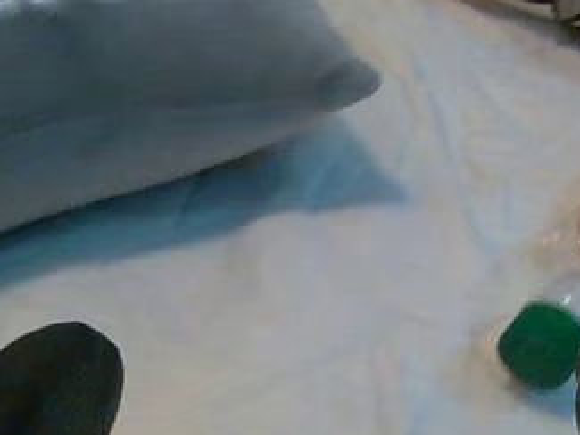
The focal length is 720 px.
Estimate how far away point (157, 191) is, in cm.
38.5
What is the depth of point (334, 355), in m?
0.304
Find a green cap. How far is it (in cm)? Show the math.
Pixel: (541, 346)
Edge pixels: (518, 379), (568, 312)
Size in pixels = sqrt((568 - 518)^2 + (379 - 312)^2) = 84 px
Real size ≈ 3.1 cm
Depth = focal length * real size / size in pixels = 720 * 3.1 / 84 = 26.6 cm
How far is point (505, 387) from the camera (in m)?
0.282
